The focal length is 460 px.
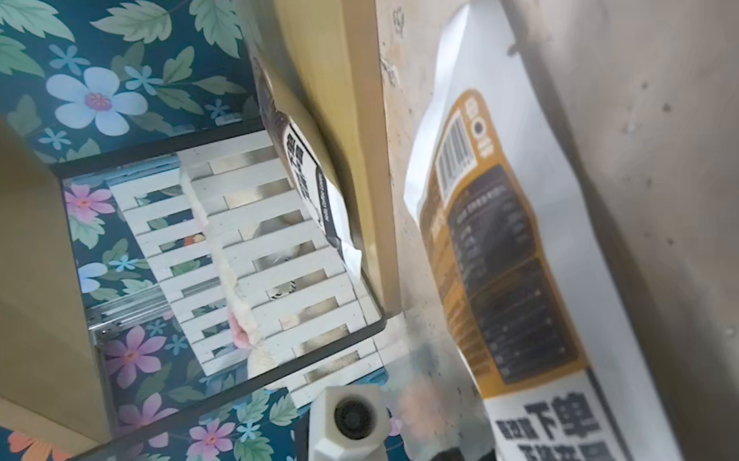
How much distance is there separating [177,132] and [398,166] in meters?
0.61

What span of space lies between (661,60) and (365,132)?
14.5 centimetres

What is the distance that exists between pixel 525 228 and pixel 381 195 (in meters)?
0.13

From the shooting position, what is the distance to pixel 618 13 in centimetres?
6.1

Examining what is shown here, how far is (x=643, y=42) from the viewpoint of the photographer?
5.8 cm

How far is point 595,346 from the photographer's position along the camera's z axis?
7.6 cm

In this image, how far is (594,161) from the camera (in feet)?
0.24

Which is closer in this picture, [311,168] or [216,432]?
[311,168]

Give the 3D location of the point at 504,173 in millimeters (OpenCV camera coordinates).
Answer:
(28, -11, 91)

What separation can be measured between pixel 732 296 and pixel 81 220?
92.7 centimetres

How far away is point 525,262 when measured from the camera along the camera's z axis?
0.09 metres

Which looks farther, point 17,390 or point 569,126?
point 17,390

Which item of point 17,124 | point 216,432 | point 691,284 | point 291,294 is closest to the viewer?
point 691,284

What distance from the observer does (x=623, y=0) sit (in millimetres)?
60

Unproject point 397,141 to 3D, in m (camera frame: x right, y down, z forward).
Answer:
(0.013, -0.032, 0.186)

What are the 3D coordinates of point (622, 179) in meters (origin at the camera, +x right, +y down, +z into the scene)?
(0.040, -0.008, 0.067)

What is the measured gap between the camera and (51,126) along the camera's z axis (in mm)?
690

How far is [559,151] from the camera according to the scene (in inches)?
3.10

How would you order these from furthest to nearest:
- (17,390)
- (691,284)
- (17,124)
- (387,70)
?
1. (17,124)
2. (17,390)
3. (387,70)
4. (691,284)

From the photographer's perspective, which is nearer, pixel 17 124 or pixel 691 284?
pixel 691 284

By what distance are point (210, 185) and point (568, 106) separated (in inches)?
15.92

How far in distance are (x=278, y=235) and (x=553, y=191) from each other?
14.37 inches

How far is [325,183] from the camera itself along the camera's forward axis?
0.26 m
